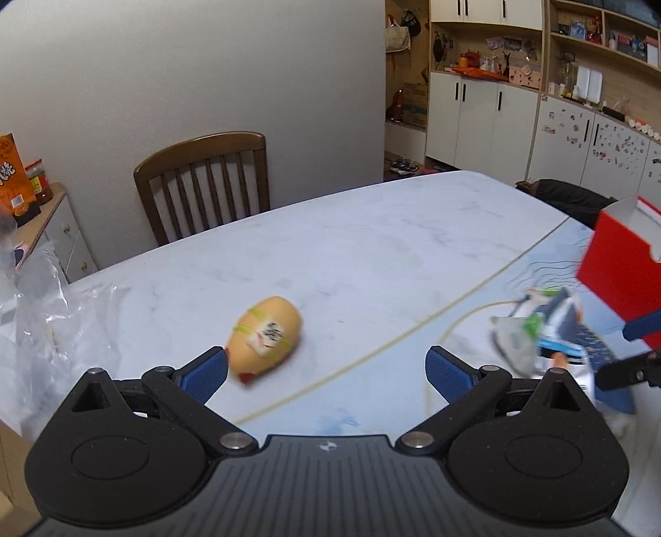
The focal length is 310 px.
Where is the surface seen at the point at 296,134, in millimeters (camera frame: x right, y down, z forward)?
(-119, -526, 1071)

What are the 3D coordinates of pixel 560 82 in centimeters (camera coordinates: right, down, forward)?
(163.7, -135.0, 138.0)

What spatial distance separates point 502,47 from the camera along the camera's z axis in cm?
168.5

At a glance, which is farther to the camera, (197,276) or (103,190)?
(103,190)

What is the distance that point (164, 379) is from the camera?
83mm

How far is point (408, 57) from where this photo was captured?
2.367 meters

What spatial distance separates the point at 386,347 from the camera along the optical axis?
27.4cm

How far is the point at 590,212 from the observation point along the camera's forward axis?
502 mm

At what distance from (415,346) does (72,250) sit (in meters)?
0.928

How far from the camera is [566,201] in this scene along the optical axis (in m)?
0.551

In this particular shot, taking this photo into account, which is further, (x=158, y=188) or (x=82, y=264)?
(x=158, y=188)

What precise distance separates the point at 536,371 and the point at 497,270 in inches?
7.17

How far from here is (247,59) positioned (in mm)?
822

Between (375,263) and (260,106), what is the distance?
858 millimetres

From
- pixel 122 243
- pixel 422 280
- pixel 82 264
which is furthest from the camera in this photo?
pixel 122 243

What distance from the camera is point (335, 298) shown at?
1.070ft

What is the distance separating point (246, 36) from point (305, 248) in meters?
0.872
